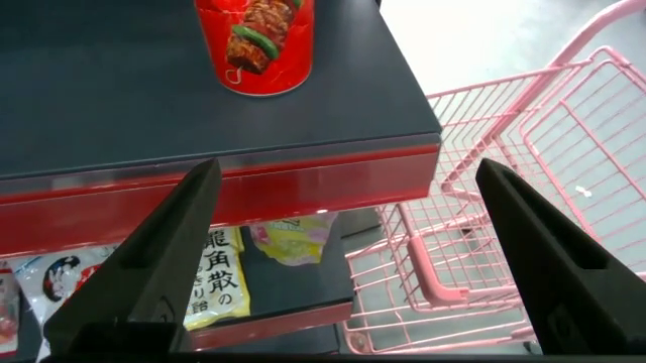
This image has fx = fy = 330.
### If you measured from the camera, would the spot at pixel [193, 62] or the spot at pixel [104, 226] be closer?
the spot at pixel [104, 226]

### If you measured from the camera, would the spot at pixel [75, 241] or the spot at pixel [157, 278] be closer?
the spot at pixel [157, 278]

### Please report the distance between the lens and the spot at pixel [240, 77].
20.9 centimetres

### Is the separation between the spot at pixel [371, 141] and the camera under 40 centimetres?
yes

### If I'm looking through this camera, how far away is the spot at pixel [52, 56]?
23.0 centimetres

